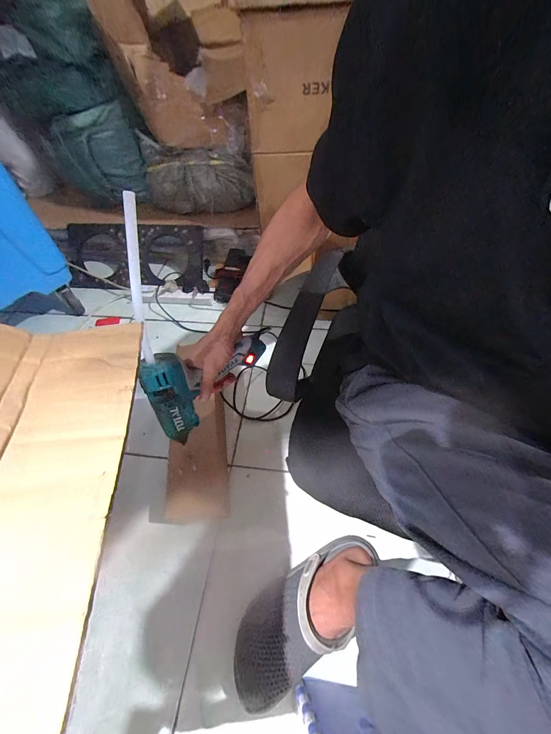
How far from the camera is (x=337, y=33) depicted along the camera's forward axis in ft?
1.725

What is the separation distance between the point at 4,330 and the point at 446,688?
1.483 ft

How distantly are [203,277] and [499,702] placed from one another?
1030 millimetres

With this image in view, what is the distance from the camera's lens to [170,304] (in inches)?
34.61

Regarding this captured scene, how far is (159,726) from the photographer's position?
38.2 cm

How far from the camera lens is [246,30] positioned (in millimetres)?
607

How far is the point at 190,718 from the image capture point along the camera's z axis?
0.385m

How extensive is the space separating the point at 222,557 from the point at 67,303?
2.711ft

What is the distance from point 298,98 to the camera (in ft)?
1.973

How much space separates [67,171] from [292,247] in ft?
3.347

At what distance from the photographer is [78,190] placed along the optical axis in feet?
3.361

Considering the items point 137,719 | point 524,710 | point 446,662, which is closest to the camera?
point 524,710

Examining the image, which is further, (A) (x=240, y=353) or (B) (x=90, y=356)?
(A) (x=240, y=353)

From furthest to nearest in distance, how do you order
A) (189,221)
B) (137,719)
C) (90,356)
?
(189,221) > (137,719) > (90,356)

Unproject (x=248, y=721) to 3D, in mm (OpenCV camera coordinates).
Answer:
(-36, 471, 381)

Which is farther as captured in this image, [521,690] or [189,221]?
[189,221]

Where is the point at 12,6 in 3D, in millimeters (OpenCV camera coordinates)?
(-615, -843, 671)

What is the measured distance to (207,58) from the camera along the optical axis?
2.528 ft

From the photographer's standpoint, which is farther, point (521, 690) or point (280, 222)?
point (280, 222)

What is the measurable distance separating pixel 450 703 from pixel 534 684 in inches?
2.45

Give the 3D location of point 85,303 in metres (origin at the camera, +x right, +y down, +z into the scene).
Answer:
(-0.591, -0.198, 0.894)

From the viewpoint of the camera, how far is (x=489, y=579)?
0.537ft

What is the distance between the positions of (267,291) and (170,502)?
384mm
